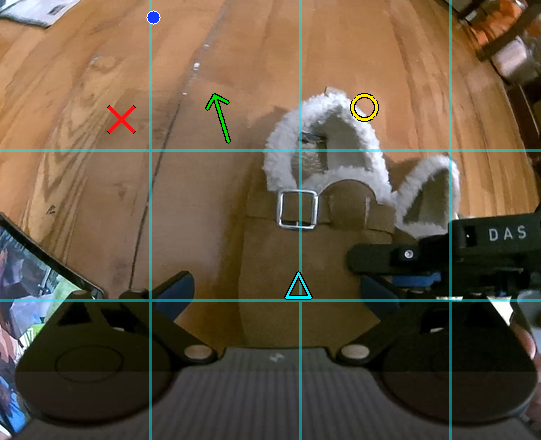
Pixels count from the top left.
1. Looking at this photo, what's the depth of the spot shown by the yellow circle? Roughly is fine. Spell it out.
three hundred twenty-five millimetres
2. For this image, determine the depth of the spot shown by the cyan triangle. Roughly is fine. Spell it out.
one hundred eighty-six millimetres
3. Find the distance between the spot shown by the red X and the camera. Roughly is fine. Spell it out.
two hundred nineteen millimetres
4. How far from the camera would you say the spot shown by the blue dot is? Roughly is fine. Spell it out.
two hundred forty-nine millimetres
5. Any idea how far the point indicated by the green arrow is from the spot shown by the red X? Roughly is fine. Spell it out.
one hundred millimetres
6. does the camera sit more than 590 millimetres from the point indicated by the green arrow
no
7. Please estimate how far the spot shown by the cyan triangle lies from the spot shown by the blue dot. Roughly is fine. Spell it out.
three hundred sixty-two millimetres
